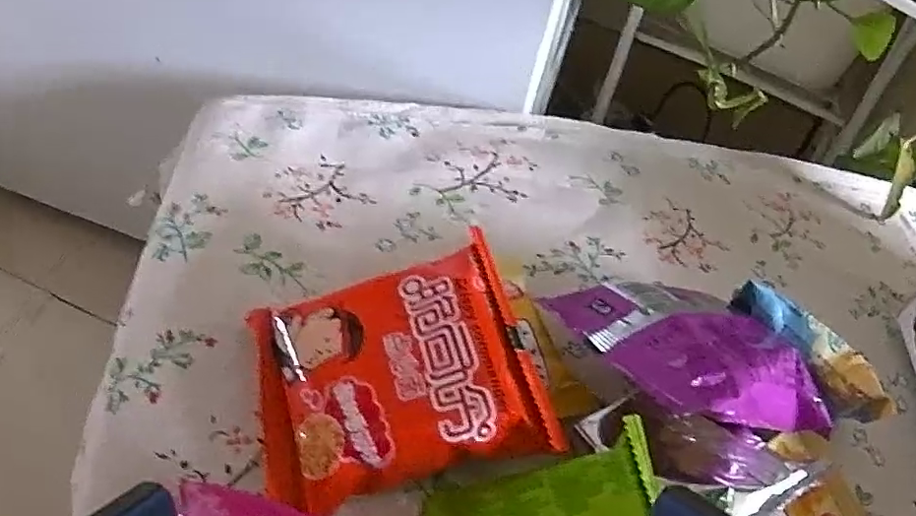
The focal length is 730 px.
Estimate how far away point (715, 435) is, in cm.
24.9
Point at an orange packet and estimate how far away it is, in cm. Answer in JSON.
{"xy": [404, 380], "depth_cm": 25.2}
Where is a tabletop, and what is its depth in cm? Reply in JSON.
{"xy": [424, 188], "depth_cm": 38.0}
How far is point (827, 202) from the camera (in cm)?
44.2
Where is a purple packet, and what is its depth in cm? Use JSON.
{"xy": [704, 370], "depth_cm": 23.3}
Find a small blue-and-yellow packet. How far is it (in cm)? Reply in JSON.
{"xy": [818, 355], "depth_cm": 26.9}
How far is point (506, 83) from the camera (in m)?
0.422
